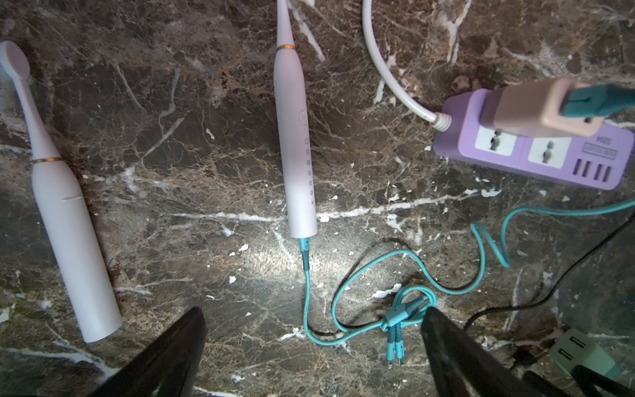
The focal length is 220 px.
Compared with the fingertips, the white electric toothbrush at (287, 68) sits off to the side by 0.017 m to the left.
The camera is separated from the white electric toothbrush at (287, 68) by 0.163 m.
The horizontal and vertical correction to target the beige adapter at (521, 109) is 0.132 m to the right and 0.069 m up.
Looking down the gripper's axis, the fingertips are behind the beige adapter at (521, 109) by 0.084 m.
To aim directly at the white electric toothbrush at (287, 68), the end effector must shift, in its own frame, up.
